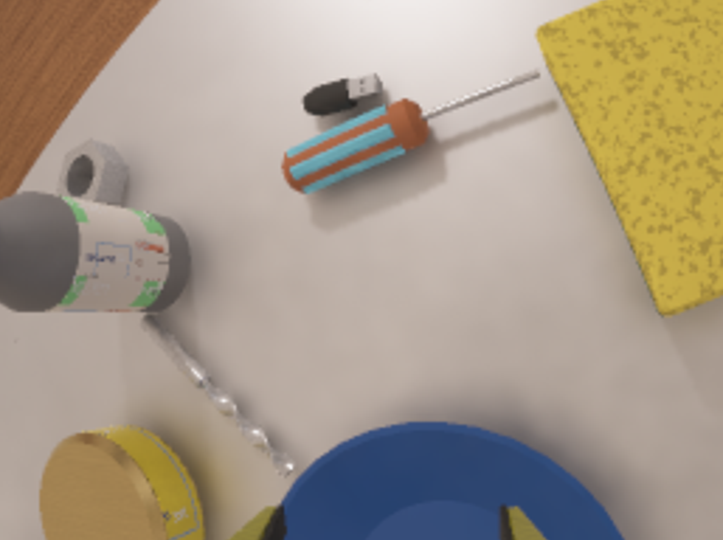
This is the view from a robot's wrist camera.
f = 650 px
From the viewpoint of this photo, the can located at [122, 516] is 24.9 cm away.
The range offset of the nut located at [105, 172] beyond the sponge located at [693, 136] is 11.3 cm.
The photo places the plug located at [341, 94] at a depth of 24.8 cm.
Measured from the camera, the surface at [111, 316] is 30.3 cm away.
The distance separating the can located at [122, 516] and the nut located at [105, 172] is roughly 15.6 cm.
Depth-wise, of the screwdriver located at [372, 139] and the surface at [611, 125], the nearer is the surface at [611, 125].
